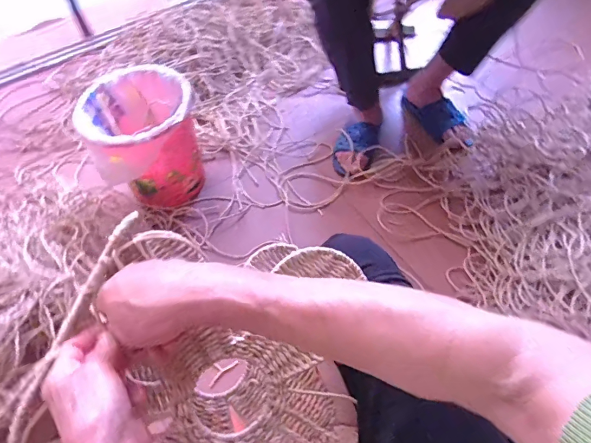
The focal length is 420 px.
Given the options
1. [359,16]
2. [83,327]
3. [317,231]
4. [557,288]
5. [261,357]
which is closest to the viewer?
[83,327]

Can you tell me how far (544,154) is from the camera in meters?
0.912

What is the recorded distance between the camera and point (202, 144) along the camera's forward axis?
3.790 feet

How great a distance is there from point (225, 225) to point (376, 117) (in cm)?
48.4

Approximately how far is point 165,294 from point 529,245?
0.819 metres

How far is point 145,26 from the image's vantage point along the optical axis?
132.9cm

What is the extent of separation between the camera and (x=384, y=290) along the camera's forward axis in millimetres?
300

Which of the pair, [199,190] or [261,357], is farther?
[199,190]

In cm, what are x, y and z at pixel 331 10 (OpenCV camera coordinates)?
(7.5, -44.6, 88.2)

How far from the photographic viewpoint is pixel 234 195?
105.4cm

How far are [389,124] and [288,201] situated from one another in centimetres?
40.2

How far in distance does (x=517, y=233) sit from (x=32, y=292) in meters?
0.986

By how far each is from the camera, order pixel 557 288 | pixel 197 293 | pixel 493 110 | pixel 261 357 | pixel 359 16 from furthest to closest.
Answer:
pixel 493 110
pixel 359 16
pixel 557 288
pixel 261 357
pixel 197 293

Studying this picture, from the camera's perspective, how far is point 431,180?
1011mm

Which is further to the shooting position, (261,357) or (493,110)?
(493,110)

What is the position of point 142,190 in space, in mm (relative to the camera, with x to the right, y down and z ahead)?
(-373, -76, 1021)

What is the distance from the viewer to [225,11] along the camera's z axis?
1334mm

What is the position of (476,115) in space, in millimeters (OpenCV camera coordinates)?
(497, -290, 1144)

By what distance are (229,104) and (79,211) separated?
1.644 feet

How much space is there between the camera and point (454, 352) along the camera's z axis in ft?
0.852

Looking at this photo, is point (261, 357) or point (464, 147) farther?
point (464, 147)

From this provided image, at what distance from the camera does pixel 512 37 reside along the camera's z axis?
3.681 feet

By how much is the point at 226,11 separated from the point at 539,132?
3.235ft
